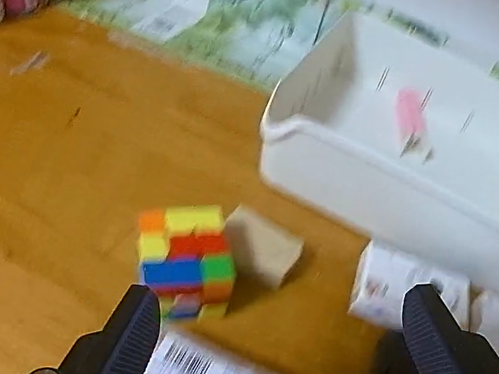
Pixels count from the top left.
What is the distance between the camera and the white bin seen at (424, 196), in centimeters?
roughly 30.1 centimeters
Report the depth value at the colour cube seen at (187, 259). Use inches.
roughly 9.7 inches
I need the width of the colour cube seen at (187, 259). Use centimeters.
roughly 5.7 centimeters
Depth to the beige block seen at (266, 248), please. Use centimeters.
roughly 30.0 centimeters
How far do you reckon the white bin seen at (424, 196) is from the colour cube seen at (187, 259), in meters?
roughly 0.172 meters
